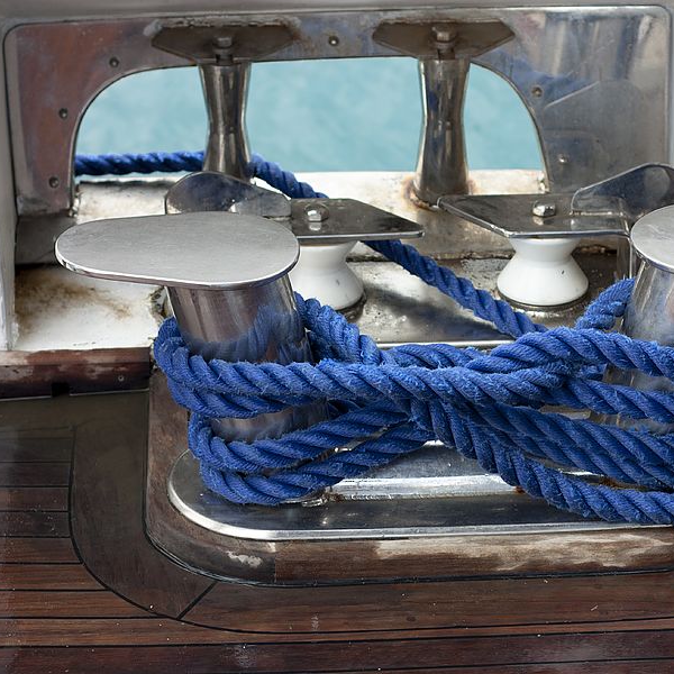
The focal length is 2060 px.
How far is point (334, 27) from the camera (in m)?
1.725
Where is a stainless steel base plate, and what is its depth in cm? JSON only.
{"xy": [406, 501], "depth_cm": 142.5}
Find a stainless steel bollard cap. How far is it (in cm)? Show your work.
Pixel: (182, 251)
Edge pixels: (54, 248), (299, 251)
Apparent size = sqrt((299 - 54)**2 + (251 - 248)**2) = 245 px
Actual size ~ 15.9 cm
Distance = focal length * actual size / apparent size = 2060 * 15.9 / 245 = 133.7 cm
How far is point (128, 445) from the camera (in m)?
1.524
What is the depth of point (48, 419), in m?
1.560
